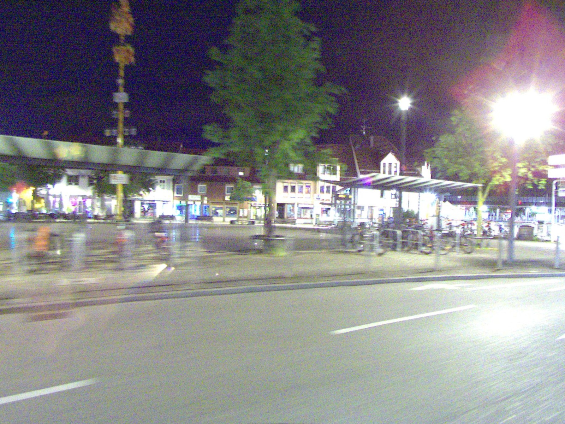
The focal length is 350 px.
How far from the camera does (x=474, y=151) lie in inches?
617

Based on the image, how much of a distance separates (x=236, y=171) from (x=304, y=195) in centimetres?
1083

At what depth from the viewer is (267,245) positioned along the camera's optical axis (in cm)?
1086

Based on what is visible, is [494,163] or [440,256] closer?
[440,256]

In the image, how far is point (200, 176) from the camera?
51199 millimetres

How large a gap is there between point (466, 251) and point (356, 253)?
4701mm

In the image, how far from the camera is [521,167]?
1397cm

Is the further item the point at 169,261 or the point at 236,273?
the point at 169,261

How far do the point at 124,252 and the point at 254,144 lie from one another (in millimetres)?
5177

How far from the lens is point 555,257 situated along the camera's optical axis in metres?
11.4

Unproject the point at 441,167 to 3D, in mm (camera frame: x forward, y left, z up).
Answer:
(16020, -7309, 1962)

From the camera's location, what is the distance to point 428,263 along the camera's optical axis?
945cm

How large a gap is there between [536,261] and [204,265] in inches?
376

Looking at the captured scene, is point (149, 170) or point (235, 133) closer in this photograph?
point (149, 170)

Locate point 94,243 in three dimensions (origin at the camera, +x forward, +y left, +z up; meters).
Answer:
(12.53, 6.79, -1.09)

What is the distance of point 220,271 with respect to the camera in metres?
7.63

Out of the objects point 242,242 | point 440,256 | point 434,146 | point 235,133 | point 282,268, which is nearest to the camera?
point 282,268

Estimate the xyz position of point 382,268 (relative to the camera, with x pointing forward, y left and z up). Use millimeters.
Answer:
(8549, -2464, -1336)

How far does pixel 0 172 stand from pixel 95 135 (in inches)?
838

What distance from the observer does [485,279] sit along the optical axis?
318 inches

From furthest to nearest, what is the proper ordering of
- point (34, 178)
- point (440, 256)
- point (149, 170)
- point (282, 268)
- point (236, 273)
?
point (34, 178)
point (440, 256)
point (149, 170)
point (282, 268)
point (236, 273)

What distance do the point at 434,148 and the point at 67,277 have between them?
16862 mm

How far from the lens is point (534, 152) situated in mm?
14152
